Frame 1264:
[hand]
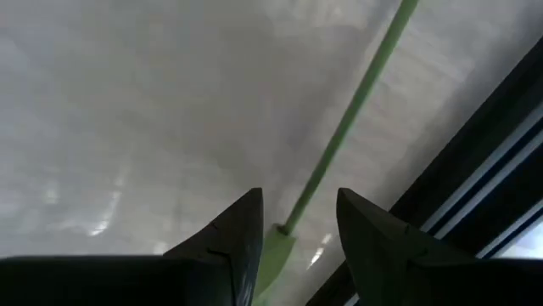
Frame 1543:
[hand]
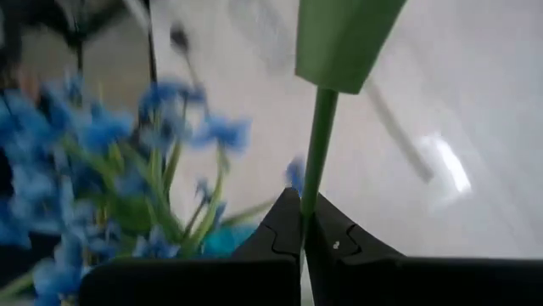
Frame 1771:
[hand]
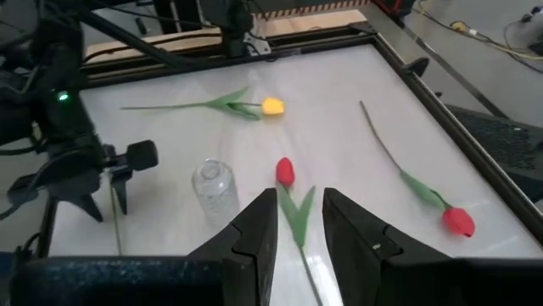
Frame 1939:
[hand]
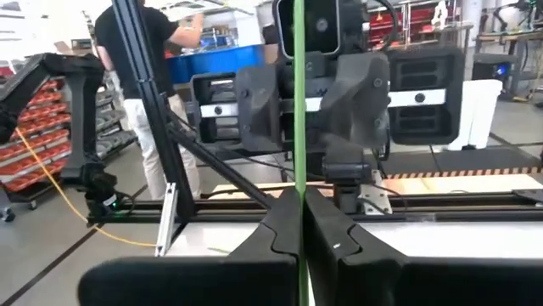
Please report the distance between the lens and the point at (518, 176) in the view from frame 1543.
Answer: Roughly 0.277 meters.
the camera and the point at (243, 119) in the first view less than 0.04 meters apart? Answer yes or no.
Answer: No.
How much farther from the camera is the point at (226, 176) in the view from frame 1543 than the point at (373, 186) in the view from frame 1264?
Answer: 0.306 meters.
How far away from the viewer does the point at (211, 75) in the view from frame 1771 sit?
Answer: Roughly 0.642 meters.
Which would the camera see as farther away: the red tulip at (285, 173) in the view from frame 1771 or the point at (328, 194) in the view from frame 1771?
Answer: The red tulip at (285, 173) in the view from frame 1771.
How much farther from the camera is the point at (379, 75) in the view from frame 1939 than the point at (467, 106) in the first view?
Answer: 0.040 meters.
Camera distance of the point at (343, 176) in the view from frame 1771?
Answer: Roughly 0.488 meters.
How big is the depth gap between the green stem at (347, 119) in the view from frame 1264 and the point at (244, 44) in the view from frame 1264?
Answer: Roughly 0.020 meters.
